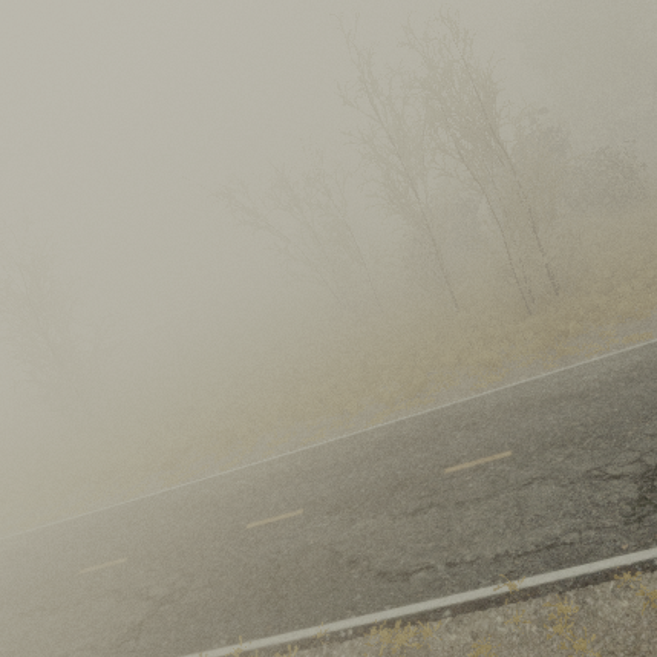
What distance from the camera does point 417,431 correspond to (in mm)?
15275

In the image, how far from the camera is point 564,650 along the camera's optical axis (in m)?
7.84

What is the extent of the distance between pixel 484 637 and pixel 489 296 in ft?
58.7

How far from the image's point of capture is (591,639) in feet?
25.4

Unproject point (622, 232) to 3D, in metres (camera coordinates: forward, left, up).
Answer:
(23.56, -15.30, 5.01)

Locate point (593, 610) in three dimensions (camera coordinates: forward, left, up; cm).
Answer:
(812, -440, -462)

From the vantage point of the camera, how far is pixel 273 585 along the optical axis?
12.0 m

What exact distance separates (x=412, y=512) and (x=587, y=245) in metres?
14.9

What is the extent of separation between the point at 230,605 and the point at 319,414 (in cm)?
864

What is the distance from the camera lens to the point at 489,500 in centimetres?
1112

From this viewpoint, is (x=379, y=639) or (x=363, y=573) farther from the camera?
(x=363, y=573)

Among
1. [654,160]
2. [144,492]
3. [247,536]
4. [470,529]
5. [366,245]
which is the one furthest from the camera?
[366,245]

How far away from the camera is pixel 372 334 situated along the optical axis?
87.5 feet

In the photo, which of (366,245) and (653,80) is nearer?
(653,80)

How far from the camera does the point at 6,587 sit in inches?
702

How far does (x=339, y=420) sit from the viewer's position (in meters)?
18.6

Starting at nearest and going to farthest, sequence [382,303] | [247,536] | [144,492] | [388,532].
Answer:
[388,532], [247,536], [144,492], [382,303]

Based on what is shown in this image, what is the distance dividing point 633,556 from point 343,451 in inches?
360

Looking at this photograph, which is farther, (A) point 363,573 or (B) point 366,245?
(B) point 366,245

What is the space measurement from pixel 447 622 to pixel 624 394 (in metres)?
7.20

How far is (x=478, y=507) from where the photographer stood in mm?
11078
